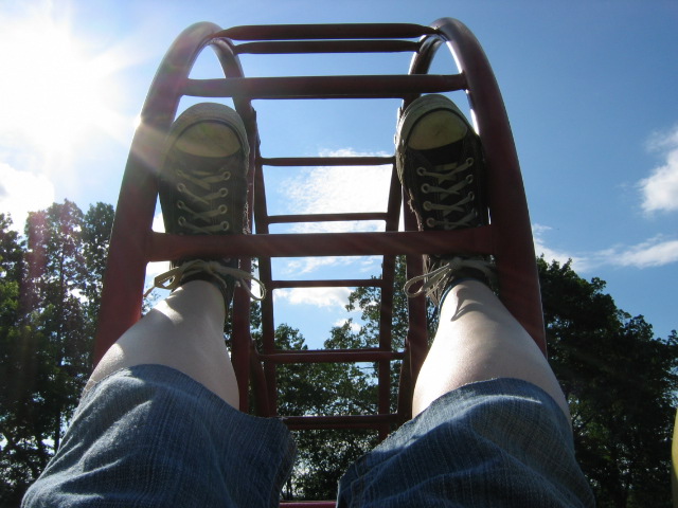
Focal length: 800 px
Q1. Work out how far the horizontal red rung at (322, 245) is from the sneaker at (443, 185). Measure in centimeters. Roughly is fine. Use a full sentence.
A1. Measured point to point, the horizontal red rung at (322, 245) and the sneaker at (443, 185) are 17cm apart.

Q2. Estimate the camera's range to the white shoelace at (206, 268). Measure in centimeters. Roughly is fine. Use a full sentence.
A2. The white shoelace at (206, 268) appears at a camera distance of 89cm.

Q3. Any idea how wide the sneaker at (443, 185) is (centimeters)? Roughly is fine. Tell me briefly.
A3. The sneaker at (443, 185) has a width of 9cm.

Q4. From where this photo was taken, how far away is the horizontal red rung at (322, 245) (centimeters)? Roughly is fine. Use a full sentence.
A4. The horizontal red rung at (322, 245) lies at roughly 89cm from the camera.

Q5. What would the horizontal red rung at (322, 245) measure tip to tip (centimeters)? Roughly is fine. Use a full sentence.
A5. Taking its longest dimension, the horizontal red rung at (322, 245) measures about 38cm.

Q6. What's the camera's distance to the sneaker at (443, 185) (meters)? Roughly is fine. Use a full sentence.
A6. The z-distance from the camera to the sneaker at (443, 185) is 0.95m.

